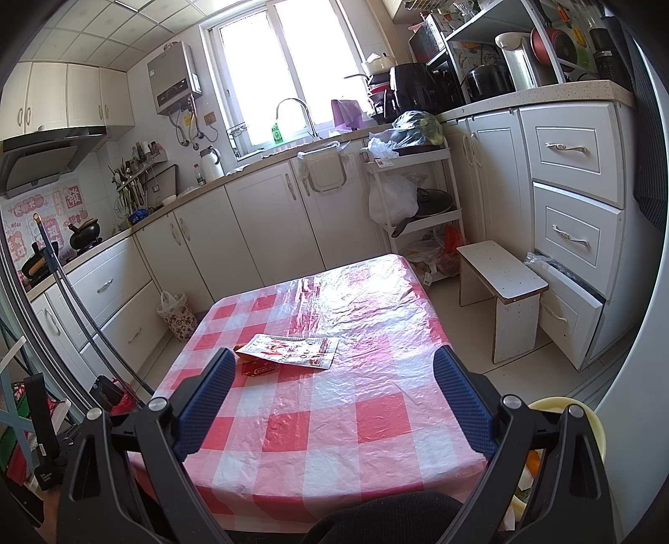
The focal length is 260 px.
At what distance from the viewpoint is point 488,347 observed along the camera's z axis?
747 mm

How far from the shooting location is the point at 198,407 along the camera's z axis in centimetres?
7.5

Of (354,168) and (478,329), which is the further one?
(354,168)

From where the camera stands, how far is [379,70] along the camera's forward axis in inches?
45.40

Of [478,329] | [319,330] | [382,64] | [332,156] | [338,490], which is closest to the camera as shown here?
[338,490]

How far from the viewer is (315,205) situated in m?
1.235

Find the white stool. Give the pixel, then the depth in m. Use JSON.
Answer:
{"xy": [501, 293], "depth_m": 0.592}

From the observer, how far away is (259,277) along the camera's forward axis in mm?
1420

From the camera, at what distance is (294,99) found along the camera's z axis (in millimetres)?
1328

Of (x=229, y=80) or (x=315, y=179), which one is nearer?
(x=315, y=179)

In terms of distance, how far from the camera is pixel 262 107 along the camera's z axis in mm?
1526

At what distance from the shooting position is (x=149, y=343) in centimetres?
122.9

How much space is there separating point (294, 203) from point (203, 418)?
4.095ft

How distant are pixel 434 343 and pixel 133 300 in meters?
1.580

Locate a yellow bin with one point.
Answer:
(560, 408)

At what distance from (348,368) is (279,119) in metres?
1.789

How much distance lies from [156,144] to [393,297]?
209.3 centimetres

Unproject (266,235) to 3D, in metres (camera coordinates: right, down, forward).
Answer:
(-0.356, -0.234, 1.315)

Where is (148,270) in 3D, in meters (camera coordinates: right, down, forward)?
(-1.218, -0.061, 1.367)
